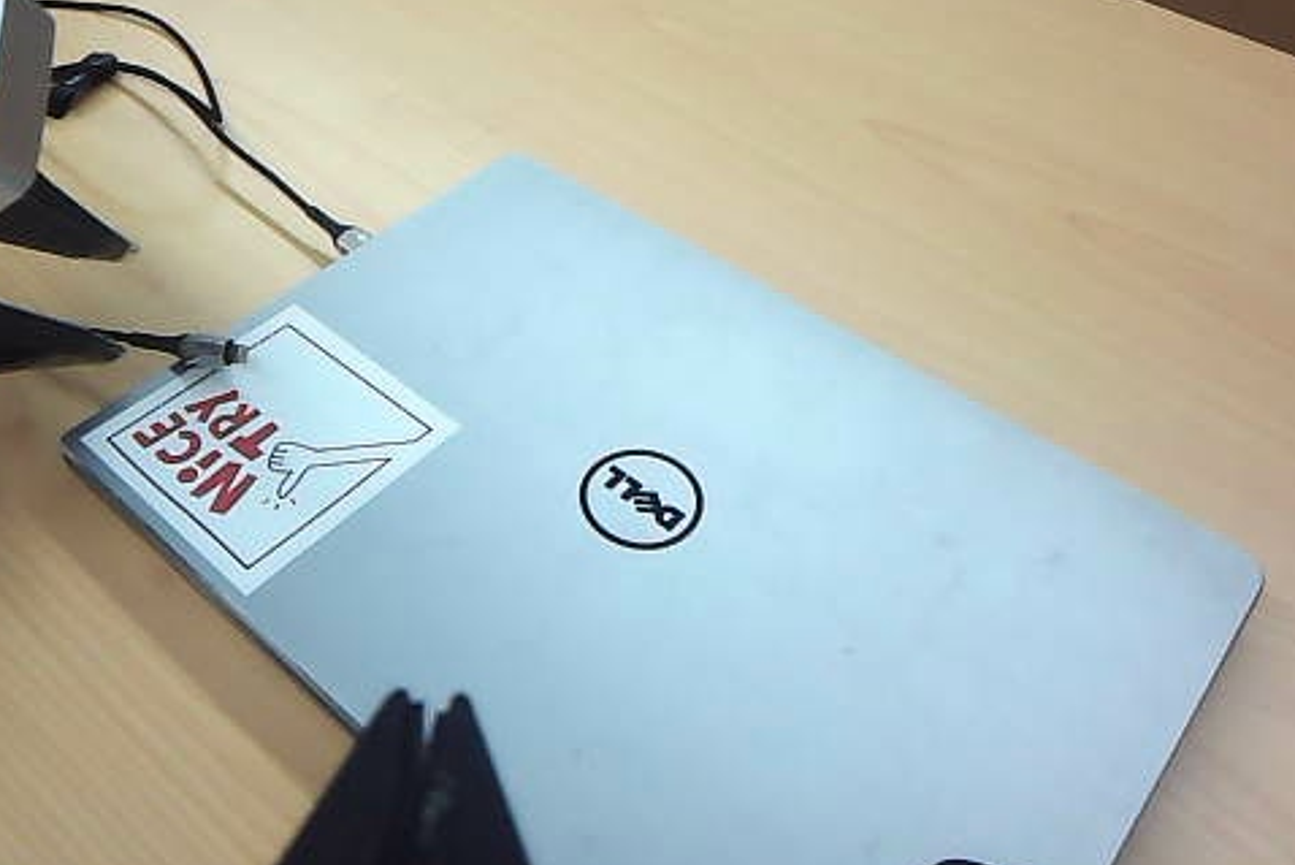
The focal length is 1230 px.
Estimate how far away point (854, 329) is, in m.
0.49
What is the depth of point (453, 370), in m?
0.44
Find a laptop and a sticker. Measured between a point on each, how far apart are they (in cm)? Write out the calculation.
Laptop: pixel (751, 513), depth: about 39.8 cm
Sticker: pixel (266, 443), depth: about 41.4 cm
Difference across the image: about 16.2 cm
Depth difference = 41.4 - 39.8 = 1.6 cm
Distance = sqrt(difference across the image^2 + depth difference^2) = sqrt(16.2^2 + 1.6^2) = 16.3 cm
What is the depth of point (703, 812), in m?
0.33
